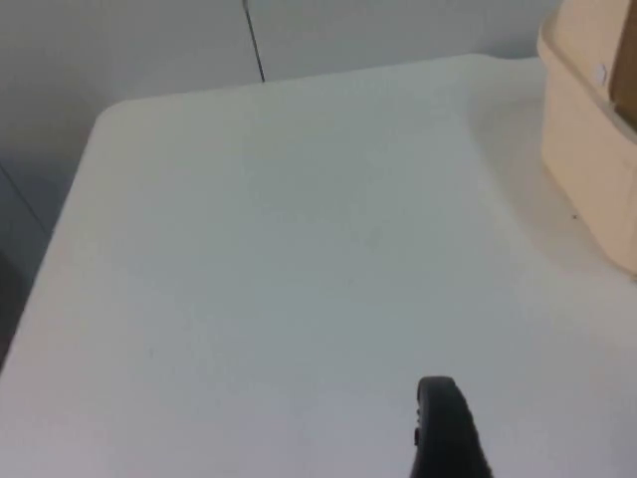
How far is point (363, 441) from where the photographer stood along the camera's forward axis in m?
0.421

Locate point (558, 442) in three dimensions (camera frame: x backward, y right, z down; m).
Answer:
(-0.406, 0.156, 0.127)

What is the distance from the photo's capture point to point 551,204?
0.565m

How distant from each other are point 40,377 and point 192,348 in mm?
123

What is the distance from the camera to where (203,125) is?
0.733 meters

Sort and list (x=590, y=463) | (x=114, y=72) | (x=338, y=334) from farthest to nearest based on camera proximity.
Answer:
(x=114, y=72)
(x=338, y=334)
(x=590, y=463)

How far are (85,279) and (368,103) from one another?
0.373 metres

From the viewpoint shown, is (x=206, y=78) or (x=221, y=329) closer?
(x=221, y=329)

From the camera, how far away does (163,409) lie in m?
0.459

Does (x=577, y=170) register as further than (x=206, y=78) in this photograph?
No

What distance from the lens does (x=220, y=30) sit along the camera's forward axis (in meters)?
0.740

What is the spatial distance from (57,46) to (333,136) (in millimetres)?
358

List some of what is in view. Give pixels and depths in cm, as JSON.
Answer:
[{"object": "box", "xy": [587, 168], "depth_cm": 50.8}]

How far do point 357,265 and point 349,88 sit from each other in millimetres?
300

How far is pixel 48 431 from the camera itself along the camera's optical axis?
45.8cm

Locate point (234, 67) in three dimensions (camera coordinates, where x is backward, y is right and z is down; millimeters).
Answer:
(-776, -111, -231)

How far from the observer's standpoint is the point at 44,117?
32.04 inches

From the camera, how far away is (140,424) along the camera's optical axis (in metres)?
0.452
